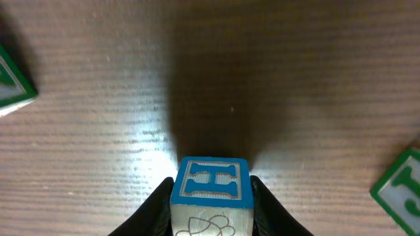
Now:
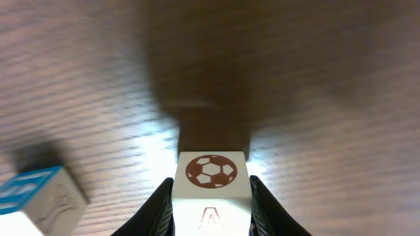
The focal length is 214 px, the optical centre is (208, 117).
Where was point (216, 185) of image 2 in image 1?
moved
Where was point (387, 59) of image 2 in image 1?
out of view
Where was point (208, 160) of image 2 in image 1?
moved
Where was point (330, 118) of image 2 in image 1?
out of view
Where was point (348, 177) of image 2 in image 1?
out of view
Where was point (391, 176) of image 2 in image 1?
out of view
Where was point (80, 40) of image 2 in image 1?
out of view
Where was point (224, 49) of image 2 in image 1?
out of view
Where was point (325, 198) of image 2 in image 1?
out of view
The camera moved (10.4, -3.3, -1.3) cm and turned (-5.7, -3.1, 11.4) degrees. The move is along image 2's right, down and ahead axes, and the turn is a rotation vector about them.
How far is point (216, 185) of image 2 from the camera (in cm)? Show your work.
Match in image 1: it moved, so can't triangulate
Depth ≈ 8.1 cm
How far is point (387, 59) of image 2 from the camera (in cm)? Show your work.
Match in image 1: out of view, so can't triangulate
Depth ≈ 8.4 cm
